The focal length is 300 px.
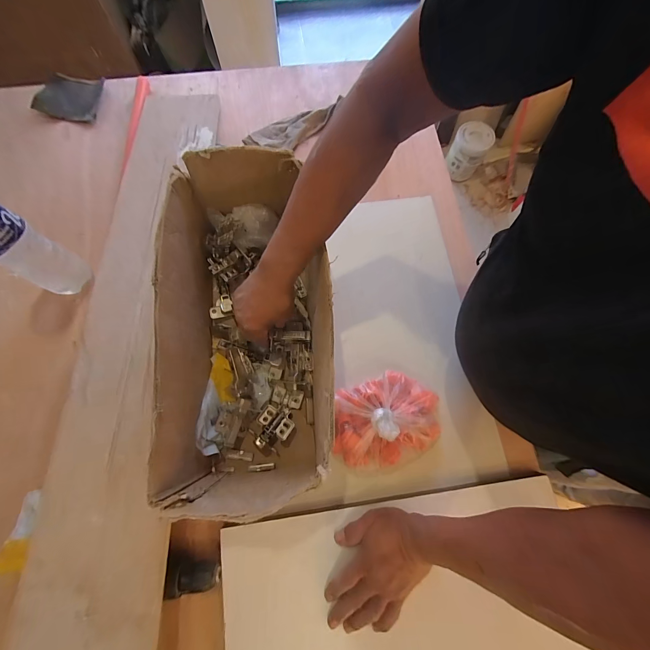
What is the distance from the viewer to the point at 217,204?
509 millimetres

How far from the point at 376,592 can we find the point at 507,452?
0.289 meters

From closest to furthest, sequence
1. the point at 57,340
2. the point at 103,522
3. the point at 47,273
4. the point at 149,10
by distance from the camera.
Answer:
the point at 103,522, the point at 47,273, the point at 57,340, the point at 149,10

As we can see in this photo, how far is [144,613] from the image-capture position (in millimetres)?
345

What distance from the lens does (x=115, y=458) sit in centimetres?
40.9

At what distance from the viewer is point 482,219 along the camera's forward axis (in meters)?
1.510

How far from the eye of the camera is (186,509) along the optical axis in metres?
0.319

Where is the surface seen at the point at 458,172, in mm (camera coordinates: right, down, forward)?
(675, -768, 1514)

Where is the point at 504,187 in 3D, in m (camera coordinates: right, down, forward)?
(0.915, -0.700, 1.529)

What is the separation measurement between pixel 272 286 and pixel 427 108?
0.849 ft

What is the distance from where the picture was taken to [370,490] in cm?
48.0

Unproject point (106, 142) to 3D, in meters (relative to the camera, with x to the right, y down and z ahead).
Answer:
(-0.508, -0.423, 0.697)

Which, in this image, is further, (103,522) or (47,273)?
(47,273)

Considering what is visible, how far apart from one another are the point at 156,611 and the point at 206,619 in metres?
0.141

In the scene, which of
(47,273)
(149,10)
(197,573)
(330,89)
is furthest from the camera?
(149,10)

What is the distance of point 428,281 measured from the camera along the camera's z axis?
0.572 m

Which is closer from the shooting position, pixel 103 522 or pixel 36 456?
pixel 103 522

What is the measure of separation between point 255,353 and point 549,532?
417 mm

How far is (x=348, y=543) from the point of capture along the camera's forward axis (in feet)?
1.431

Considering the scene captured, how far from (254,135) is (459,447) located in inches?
29.21

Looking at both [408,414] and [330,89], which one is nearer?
[408,414]

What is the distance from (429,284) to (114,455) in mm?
572

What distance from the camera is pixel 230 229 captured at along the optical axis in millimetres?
502
